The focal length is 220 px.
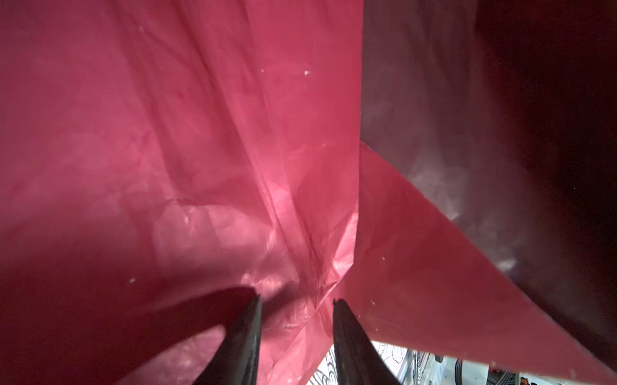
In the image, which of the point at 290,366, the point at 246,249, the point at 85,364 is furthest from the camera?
the point at 290,366

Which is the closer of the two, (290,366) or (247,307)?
(247,307)

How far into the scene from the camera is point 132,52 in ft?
0.201

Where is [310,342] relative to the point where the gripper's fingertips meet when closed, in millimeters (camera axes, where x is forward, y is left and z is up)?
(33, -9, -34)

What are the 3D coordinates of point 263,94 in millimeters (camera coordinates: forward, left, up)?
(88, 13, 36)

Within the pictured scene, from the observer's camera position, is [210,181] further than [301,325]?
No

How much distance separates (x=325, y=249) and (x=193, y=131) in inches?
3.68

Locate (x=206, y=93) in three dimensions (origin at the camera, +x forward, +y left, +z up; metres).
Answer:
(0.074, 0.030, 0.030)

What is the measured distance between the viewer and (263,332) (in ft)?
0.343

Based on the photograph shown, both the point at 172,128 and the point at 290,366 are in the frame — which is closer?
the point at 172,128

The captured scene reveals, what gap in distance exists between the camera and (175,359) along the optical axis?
0.263 ft

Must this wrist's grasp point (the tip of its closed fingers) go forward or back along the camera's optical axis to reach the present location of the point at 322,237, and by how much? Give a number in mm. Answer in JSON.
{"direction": "forward", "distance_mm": 34}

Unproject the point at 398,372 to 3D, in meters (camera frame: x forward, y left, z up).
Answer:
(0.219, -0.104, -0.175)

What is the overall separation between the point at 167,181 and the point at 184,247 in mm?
24

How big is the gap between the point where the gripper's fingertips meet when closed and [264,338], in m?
0.025

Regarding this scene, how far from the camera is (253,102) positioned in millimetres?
85

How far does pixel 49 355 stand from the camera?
59 mm

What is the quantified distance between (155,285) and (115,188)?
33 millimetres

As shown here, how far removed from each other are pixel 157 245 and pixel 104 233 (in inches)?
0.59

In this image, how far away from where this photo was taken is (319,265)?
127 mm

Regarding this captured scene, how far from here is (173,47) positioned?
0.066 m

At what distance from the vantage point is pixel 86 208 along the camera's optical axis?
60 mm

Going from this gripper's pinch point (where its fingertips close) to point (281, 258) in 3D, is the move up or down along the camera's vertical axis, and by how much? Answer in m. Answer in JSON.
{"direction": "up", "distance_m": 0.018}

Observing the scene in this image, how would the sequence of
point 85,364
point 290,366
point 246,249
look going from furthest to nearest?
1. point 290,366
2. point 246,249
3. point 85,364

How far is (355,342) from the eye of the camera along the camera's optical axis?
0.231 ft

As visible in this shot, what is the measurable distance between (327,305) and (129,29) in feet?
0.482
